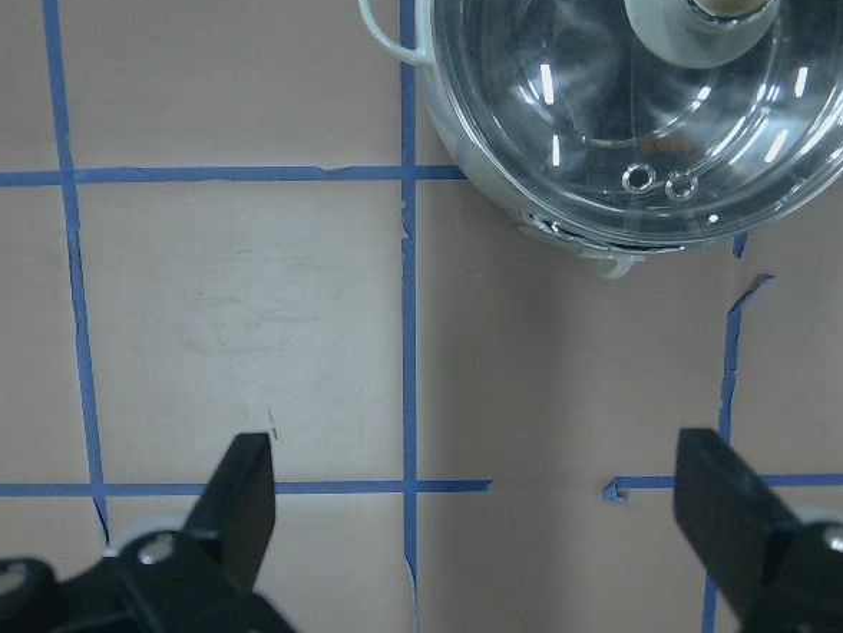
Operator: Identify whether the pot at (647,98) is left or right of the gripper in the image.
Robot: Right.
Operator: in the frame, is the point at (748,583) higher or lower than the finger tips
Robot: Lower.
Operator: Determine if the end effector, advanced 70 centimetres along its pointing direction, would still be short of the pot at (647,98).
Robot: No.
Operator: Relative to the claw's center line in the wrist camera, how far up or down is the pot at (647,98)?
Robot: 9.9 centimetres up.
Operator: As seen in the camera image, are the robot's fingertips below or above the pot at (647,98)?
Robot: Below.
